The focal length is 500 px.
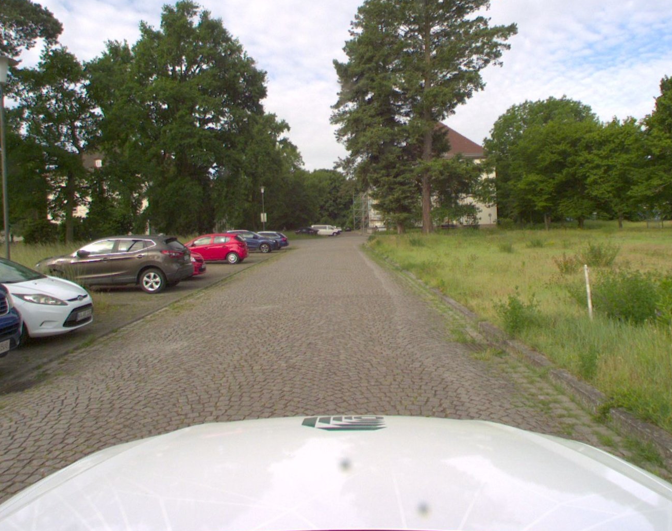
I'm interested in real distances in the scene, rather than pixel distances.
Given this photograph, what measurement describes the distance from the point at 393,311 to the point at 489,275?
500 centimetres

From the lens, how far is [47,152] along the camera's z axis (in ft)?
118

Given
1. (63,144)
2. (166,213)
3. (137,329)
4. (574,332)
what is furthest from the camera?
(166,213)

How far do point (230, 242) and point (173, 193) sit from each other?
96.4ft

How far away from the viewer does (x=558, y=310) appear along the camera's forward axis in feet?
22.8

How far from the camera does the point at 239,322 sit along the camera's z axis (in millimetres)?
8771

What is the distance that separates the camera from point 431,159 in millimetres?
44755

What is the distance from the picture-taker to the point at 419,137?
47.1 m

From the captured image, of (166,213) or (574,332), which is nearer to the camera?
(574,332)

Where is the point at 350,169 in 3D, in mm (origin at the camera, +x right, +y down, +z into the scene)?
(1510, -9771, 50938)

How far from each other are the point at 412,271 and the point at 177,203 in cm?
3979

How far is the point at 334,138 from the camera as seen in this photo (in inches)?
1956

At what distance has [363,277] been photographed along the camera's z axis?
15.4 metres

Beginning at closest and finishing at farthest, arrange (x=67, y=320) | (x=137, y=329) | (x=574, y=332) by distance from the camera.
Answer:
(x=574, y=332) < (x=67, y=320) < (x=137, y=329)

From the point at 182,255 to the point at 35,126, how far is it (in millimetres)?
35448

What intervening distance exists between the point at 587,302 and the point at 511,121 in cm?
6613

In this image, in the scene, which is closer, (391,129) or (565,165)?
(391,129)

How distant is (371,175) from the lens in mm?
46837

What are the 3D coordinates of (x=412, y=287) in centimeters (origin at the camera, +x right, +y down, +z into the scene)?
(194, 54, 1275)

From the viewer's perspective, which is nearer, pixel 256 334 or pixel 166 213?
pixel 256 334

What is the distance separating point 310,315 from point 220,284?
7807 millimetres

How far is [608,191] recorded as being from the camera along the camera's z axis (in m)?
47.3

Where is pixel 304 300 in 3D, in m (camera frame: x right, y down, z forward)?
(-0.69, 0.72, 10.94)
